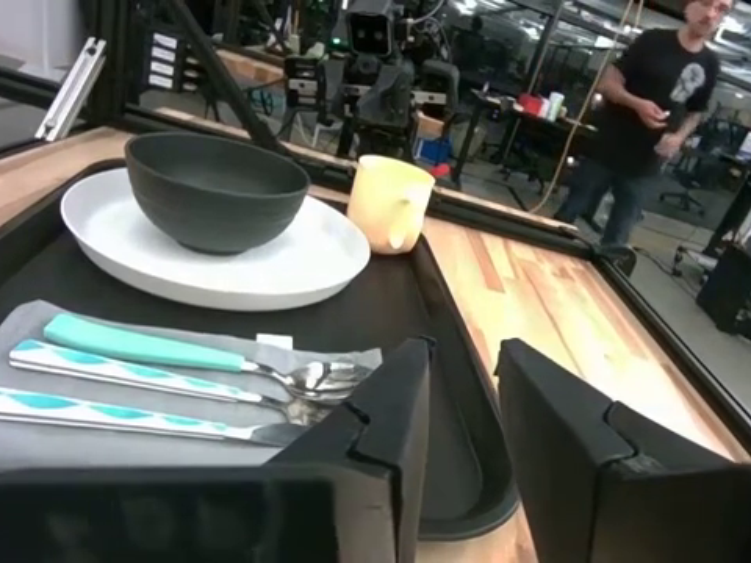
Aligning the TCP with the smooth teal handle at (89, 337) requires a shift to the left.
From the lens, the smooth teal handle at (89, 337) is about 296mm away.
